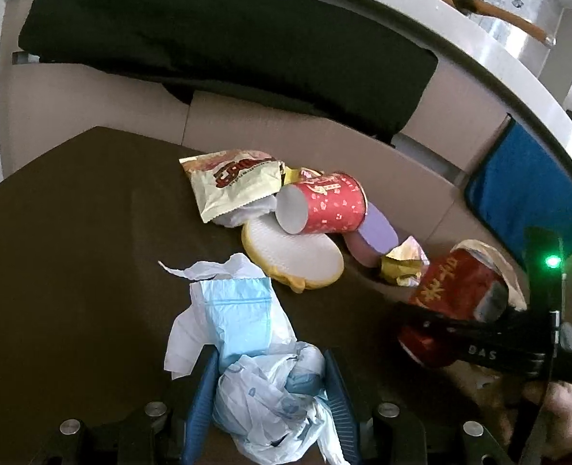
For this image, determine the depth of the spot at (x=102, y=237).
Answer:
around 0.223 m
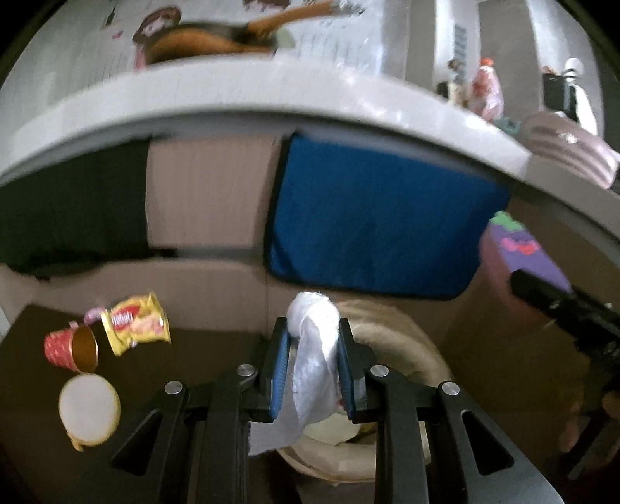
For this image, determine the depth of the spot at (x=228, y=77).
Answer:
around 0.158 m
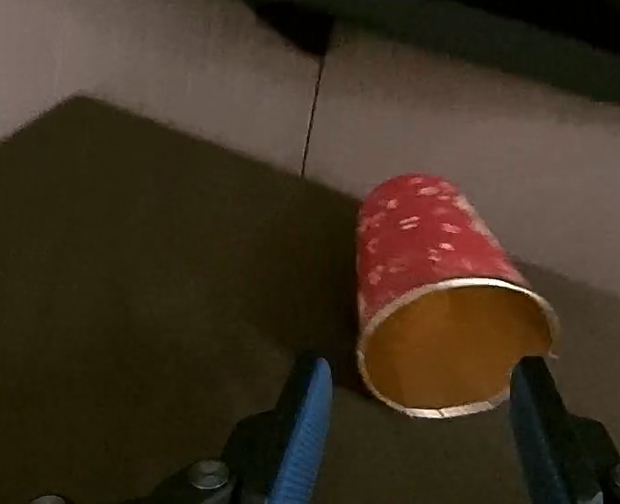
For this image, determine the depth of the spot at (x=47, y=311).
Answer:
around 0.202 m
